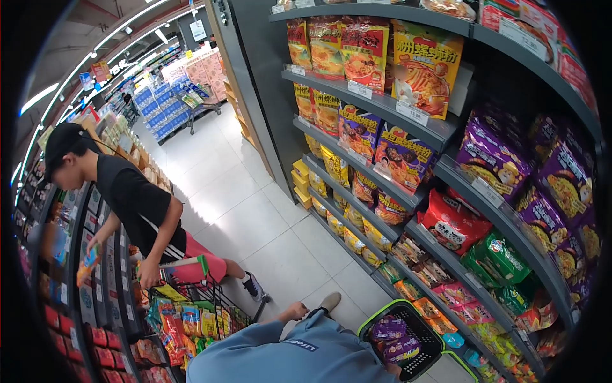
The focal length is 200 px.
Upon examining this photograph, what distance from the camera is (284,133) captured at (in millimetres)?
1310

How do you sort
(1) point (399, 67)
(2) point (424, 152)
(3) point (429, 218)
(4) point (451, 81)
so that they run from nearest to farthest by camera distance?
(4) point (451, 81)
(1) point (399, 67)
(2) point (424, 152)
(3) point (429, 218)

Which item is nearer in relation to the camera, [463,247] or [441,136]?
[441,136]

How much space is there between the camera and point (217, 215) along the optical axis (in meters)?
2.048

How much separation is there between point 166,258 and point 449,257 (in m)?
1.223

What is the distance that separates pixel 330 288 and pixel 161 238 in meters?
1.288

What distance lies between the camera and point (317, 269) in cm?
154.9

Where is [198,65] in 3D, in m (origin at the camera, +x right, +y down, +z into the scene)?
(-2.440, -2.674, 3.098)

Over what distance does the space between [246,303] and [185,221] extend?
1286mm

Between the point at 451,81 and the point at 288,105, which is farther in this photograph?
the point at 288,105

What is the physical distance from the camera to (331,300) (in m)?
1.322

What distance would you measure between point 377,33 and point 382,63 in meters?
0.096

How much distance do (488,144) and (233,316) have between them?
120.3cm

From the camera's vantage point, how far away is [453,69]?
0.324 m

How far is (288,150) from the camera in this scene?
56.79 inches

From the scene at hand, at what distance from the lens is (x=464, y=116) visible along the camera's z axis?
0.457 m

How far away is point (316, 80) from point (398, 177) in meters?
0.494

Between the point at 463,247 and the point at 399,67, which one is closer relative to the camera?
the point at 399,67

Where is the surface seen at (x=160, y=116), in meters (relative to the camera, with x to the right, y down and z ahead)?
(-3.376, -1.608, 3.188)

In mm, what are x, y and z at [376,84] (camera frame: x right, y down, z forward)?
(204, -326, 526)

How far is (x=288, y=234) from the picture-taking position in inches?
69.51

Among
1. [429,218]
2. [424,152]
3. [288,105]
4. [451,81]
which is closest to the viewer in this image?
[451,81]

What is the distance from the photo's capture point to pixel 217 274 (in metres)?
0.950
